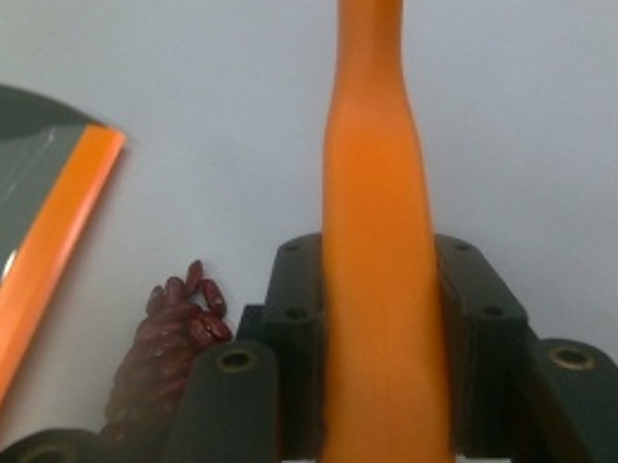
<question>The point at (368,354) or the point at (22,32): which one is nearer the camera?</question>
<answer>the point at (368,354)</answer>
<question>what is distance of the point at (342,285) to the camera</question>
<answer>0.088 m</answer>
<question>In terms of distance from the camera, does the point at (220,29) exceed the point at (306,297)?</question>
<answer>yes</answer>
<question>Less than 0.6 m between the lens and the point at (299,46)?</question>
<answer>yes</answer>
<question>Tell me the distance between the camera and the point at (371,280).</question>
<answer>0.088 m</answer>
